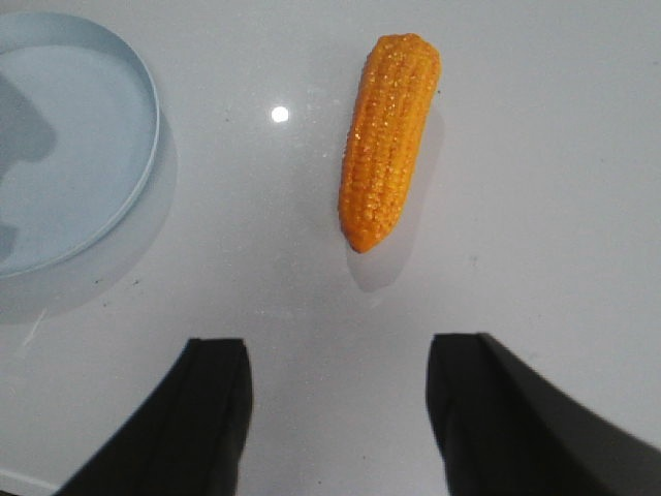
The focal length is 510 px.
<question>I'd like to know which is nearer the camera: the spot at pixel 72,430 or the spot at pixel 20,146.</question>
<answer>the spot at pixel 72,430</answer>
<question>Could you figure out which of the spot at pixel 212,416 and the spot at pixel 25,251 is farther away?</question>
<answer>the spot at pixel 25,251</answer>
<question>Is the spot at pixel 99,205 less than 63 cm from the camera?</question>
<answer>yes</answer>
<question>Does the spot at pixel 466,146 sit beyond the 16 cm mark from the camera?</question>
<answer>yes</answer>
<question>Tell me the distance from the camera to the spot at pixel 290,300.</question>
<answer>approximately 30 cm</answer>
